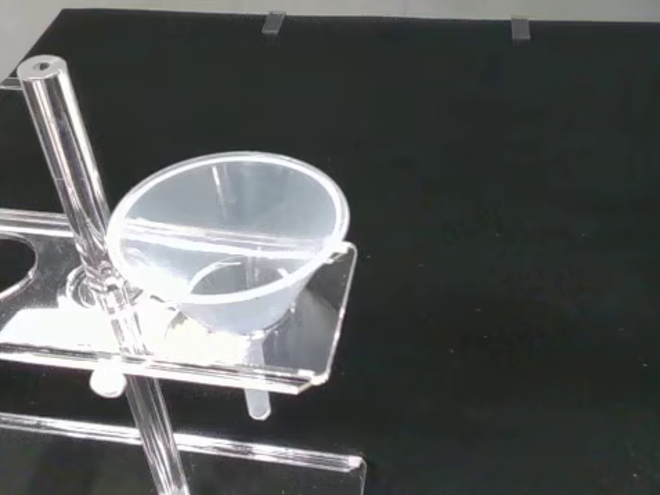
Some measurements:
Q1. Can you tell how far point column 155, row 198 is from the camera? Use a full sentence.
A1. From the viewpoint of this photo, point column 155, row 198 is 34.3 cm away.

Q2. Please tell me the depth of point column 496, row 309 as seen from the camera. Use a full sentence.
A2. The range from the camera to point column 496, row 309 is 59.0 cm.

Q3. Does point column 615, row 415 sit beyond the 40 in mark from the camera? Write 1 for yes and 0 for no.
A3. 0

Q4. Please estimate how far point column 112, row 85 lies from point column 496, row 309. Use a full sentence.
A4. Going straight from point column 112, row 85 to point column 496, row 309 covers 45.3 cm.

